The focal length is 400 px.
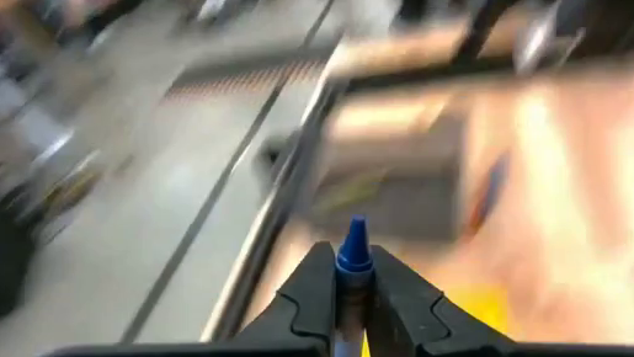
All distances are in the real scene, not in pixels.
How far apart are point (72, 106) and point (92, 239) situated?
7.457 ft

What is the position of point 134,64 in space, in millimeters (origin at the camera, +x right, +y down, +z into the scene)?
(-1855, -1155, 4064)

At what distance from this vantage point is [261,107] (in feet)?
8.354

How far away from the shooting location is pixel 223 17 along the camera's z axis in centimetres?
414.8

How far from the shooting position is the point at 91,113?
3.485 meters

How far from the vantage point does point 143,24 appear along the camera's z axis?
5.065 metres

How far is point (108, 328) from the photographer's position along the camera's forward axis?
5.312ft

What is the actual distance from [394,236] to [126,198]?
224.8 centimetres

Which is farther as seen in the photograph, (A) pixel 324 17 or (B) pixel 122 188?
(A) pixel 324 17

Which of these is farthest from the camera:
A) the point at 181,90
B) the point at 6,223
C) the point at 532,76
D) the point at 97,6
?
the point at 97,6

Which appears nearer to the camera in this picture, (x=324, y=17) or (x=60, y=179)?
(x=60, y=179)

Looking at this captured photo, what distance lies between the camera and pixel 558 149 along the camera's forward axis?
429 mm

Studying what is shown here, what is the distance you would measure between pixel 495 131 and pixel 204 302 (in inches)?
53.67

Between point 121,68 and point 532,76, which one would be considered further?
point 121,68

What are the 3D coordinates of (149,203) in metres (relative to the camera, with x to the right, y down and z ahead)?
(-0.927, 0.141, 2.188)

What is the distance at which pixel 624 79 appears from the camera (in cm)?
47.2

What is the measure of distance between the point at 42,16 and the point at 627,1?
466.9cm

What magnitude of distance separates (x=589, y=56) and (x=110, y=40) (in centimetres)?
555.9

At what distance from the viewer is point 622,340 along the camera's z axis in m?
0.282

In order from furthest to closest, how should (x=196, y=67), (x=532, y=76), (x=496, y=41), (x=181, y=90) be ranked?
(x=196, y=67), (x=181, y=90), (x=496, y=41), (x=532, y=76)

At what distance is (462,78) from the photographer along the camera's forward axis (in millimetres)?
567

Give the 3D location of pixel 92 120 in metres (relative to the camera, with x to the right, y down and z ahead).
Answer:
(-1.911, -0.496, 3.380)

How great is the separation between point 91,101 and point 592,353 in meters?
4.316
